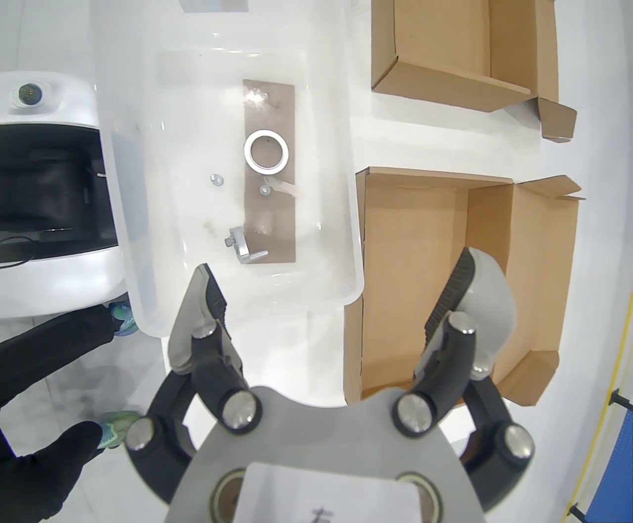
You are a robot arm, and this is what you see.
The bin seen at (353, 247) and the brown strip seen at (277, 224): which one is nearer to the camera? The bin
I'm wondering how far the point at (471, 275) is from the bin seen at (353, 247). Use mm. 148 millimetres
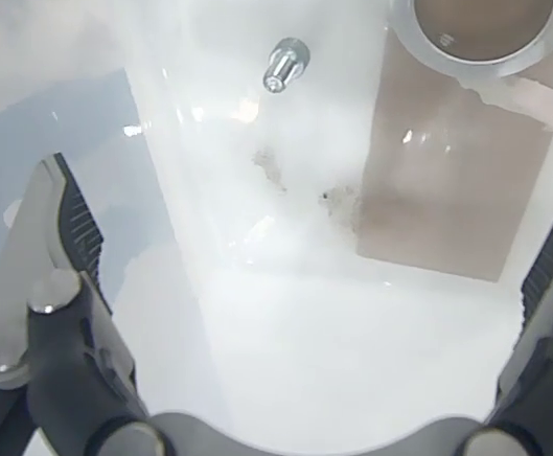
The point at (237, 377) and the small silver bolt seen at (285, 62): which one is nearer to the camera? The small silver bolt seen at (285, 62)
I'm wondering how far the small silver bolt seen at (285, 62) is from the point at (387, 61). Use mm. 33 millimetres
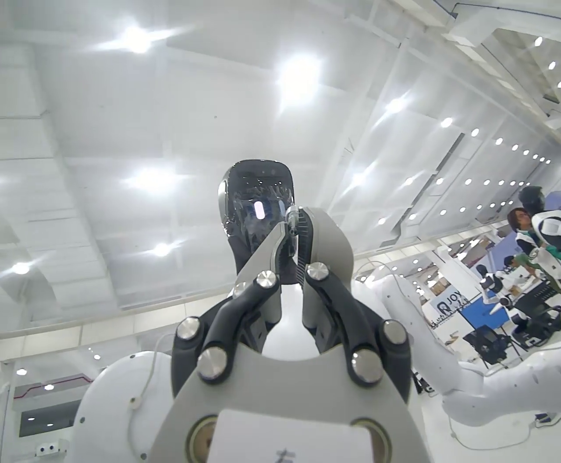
The point at (105, 133) and the point at (339, 75): which one is nearer to the camera? The point at (105, 133)
I'm wondering how far the point at (339, 75) is from the ceiling lamps seen at (297, 81). Use mm. 704 millimetres
